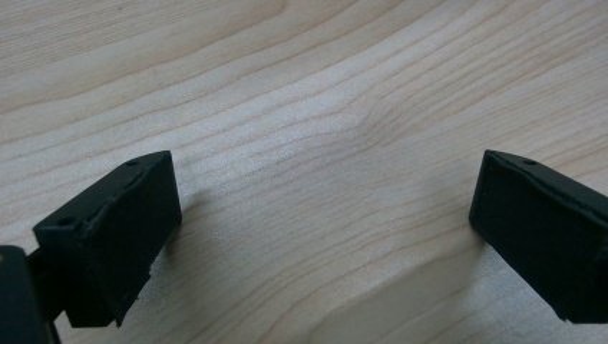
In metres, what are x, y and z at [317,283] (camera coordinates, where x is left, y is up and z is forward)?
(-0.004, -0.032, 0.090)

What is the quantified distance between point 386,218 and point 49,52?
0.141m

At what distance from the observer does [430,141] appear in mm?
109

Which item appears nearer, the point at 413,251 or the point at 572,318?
the point at 572,318

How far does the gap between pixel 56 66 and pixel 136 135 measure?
47mm

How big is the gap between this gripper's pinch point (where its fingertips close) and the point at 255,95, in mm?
45

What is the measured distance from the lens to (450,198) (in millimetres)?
101

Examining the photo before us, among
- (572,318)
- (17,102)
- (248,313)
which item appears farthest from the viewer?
(17,102)

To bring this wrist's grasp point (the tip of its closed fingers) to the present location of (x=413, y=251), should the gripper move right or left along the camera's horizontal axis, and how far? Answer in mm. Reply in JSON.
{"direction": "right", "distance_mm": 23}

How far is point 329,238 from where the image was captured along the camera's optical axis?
0.095 m

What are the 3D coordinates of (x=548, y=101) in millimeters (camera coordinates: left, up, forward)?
(-93, 27, 117)

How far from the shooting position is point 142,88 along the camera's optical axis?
0.377 feet

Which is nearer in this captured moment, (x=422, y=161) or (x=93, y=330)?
(x=93, y=330)

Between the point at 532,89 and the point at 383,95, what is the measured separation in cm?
5.9

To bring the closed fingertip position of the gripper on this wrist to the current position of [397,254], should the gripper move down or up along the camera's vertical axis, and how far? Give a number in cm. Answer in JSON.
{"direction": "down", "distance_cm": 1.8}

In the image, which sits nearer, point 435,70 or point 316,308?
point 316,308

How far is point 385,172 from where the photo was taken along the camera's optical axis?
104mm

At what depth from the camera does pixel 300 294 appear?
89 millimetres

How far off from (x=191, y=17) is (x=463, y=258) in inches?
5.35

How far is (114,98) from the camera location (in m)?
0.113

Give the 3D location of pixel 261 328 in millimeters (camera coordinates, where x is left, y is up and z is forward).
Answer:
(11, -43, 85)

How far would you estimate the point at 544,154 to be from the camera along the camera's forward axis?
0.354 feet

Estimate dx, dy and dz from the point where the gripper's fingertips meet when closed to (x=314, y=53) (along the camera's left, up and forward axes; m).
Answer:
(0.006, 0.053, 0.010)

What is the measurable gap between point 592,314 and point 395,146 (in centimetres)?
6.5

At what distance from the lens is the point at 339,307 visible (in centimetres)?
8.7

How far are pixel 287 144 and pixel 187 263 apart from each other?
4.9 cm

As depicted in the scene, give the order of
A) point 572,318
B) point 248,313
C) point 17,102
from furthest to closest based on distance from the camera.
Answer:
1. point 17,102
2. point 248,313
3. point 572,318
